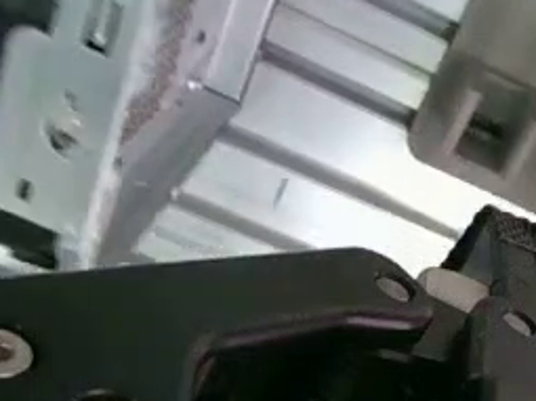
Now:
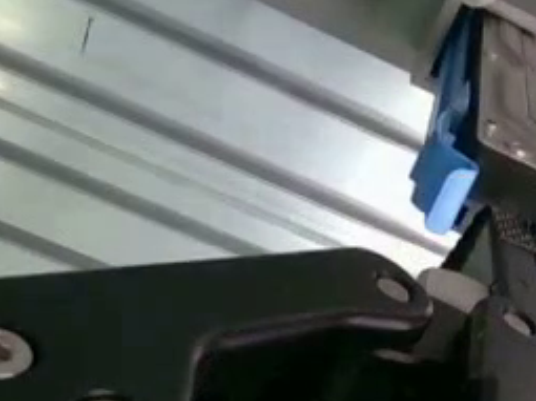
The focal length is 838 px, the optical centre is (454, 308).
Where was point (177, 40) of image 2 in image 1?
[360, 197]
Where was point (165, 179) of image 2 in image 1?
hidden
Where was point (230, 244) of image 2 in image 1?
hidden
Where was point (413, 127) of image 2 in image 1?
out of view
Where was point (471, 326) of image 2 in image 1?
on the gripper
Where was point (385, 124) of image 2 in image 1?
out of view
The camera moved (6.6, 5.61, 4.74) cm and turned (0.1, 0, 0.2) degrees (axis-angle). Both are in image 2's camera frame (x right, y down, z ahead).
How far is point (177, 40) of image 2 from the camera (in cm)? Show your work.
Match in image 1: (360, 197)
Lens distortion: small
With the camera's turn undone = (360, 197) rotated by (-0.1, 0, -0.2) degrees = (360, 199)
Shift in x = 360 − 177 = 183 px
Pixels from centre = 360 − 454 = -94 px
Depth = (focal length × move right − pixels from centre × move ahead) / shift = (838 × 6.6 − (-94) × 4.74) / 183 = (5530.8 − (-445.56)) / 183 = 5976.36 / 183 = 32.7 cm
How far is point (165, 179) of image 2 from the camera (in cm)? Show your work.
Match in image 1: hidden, so can't triangulate
Depth ≈ 35.5 cm
